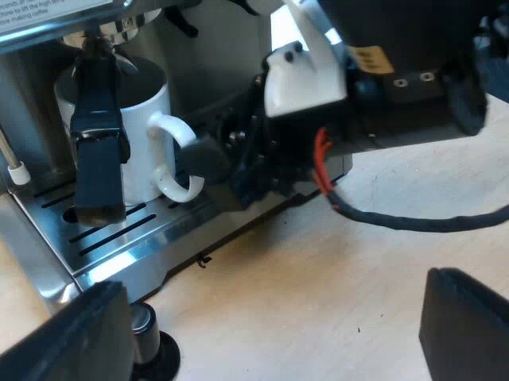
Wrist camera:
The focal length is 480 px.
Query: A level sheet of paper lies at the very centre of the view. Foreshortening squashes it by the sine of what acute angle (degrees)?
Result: 44
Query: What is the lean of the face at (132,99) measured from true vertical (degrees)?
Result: 78
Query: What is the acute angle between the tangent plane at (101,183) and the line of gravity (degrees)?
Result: 88
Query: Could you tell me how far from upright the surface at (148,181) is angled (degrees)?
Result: 2
